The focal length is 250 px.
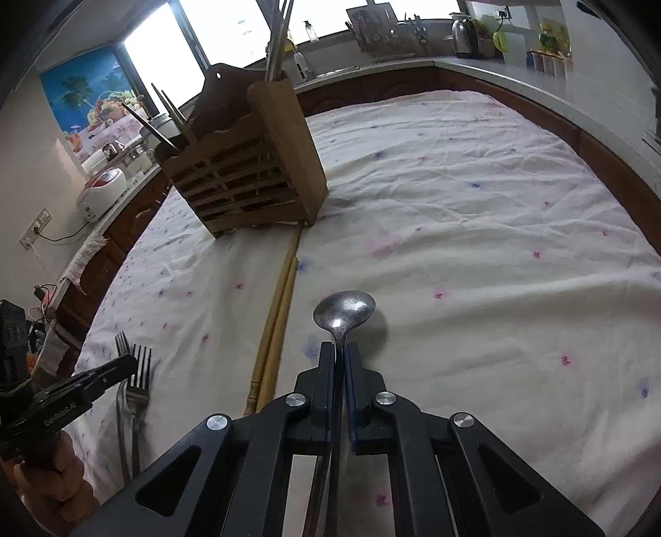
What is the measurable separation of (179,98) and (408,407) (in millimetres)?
2483

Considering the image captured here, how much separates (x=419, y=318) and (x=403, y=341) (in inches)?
0.68

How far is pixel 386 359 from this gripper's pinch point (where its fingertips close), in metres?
0.028

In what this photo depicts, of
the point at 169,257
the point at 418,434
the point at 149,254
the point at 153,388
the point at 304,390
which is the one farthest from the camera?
the point at 149,254

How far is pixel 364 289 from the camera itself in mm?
168

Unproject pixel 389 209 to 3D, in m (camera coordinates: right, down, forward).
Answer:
(0.047, -0.064, 0.212)

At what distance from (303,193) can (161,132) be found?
70.67 inches

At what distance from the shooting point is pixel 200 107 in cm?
20.1

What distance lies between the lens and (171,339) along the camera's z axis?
0.650ft

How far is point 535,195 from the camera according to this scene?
6.54 inches

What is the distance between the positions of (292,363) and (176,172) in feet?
0.734

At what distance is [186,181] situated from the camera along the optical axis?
21.8 centimetres

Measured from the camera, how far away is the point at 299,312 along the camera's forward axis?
0.569 ft

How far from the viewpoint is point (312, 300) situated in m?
0.177

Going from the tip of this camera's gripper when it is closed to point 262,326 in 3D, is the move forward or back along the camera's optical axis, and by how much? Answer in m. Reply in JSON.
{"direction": "forward", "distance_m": 0.046}

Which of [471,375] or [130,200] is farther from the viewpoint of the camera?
[130,200]

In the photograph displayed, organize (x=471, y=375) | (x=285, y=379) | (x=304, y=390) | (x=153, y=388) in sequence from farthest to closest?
(x=153, y=388), (x=285, y=379), (x=471, y=375), (x=304, y=390)

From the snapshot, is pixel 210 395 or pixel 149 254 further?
pixel 149 254

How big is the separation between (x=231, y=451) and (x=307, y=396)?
33 mm

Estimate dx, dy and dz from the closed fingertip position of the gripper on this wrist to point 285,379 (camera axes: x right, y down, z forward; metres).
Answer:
(-0.031, 0.022, 0.015)

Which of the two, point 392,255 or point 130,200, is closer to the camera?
point 392,255

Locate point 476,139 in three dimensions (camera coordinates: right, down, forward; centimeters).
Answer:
(18.2, -18.4, 25.1)

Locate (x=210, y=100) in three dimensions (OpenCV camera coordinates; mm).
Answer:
(-133, -195, 194)

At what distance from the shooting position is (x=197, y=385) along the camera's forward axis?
15.9 centimetres

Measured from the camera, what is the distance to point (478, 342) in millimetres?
120

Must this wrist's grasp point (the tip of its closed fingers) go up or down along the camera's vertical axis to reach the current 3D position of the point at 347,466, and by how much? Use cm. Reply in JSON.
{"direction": "down", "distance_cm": 5.4}

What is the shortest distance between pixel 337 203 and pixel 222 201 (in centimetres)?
12.0
